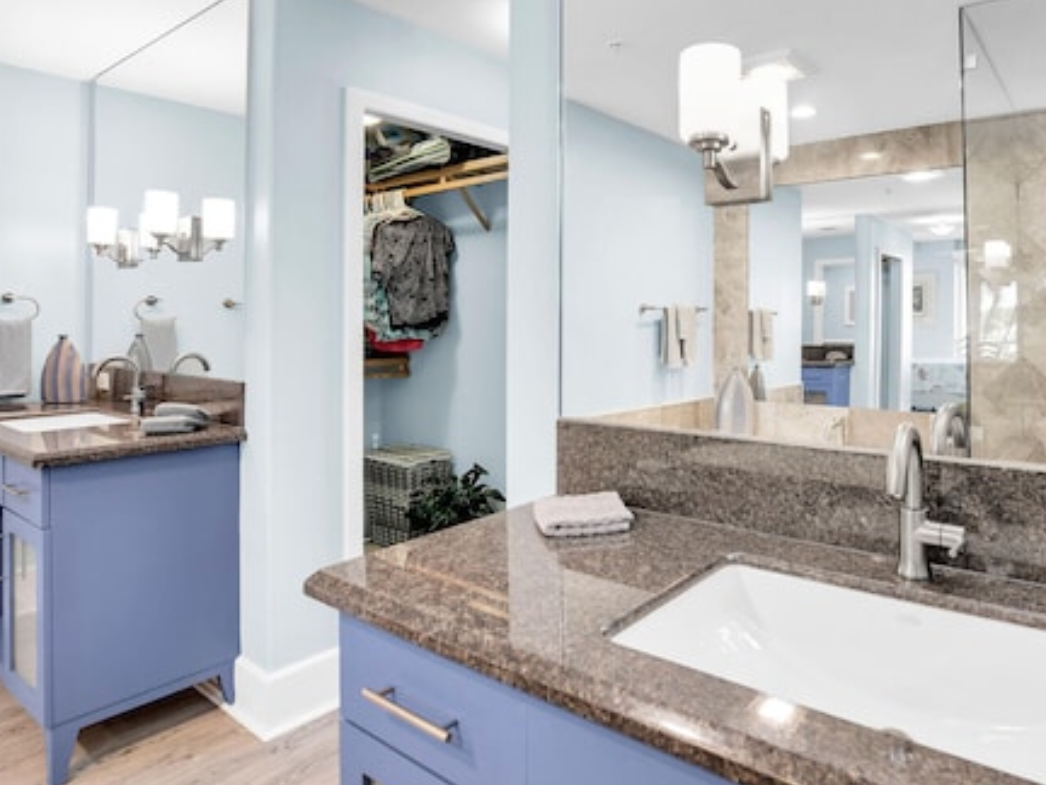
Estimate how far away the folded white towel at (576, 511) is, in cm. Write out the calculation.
Endpoints: (533, 519), (631, 510)
Actual span ≈ 16.6 cm
Span in pixels = sqrt((631 - 533)^2 + (519 - 510)^2) = 98 px
Focal length ≈ 720 px
Depth = focal length * actual span / span in pixels = 720 * 16.6 / 98 = 122.0 cm
